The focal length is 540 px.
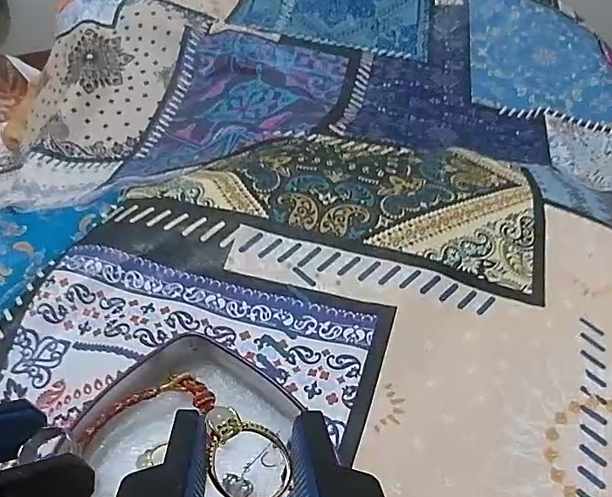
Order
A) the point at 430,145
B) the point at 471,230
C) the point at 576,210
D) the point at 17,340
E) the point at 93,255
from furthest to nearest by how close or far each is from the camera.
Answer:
the point at 430,145, the point at 576,210, the point at 471,230, the point at 93,255, the point at 17,340

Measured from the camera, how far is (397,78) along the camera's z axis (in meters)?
0.568

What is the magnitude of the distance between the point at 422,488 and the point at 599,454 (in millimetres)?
80

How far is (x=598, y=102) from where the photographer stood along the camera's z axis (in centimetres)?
53.2

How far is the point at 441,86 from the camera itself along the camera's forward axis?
0.568 meters

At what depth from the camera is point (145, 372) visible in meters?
0.186

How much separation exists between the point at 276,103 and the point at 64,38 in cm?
33.0

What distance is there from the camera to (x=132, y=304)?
0.246 meters

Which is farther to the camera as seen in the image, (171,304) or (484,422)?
(171,304)

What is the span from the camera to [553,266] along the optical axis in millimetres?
269

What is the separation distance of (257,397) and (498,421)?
0.101 m

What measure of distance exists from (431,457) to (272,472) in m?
0.066

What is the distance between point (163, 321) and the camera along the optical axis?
0.776 feet

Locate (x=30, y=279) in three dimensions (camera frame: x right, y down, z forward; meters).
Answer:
(-0.150, 0.015, 0.268)

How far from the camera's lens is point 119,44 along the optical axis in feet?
1.942

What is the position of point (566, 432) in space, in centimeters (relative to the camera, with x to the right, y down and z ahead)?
(11.2, 7.4, 20.0)

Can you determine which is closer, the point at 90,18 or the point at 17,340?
the point at 17,340

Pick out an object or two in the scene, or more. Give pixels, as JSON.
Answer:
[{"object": "gold ring", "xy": [249, 462]}]
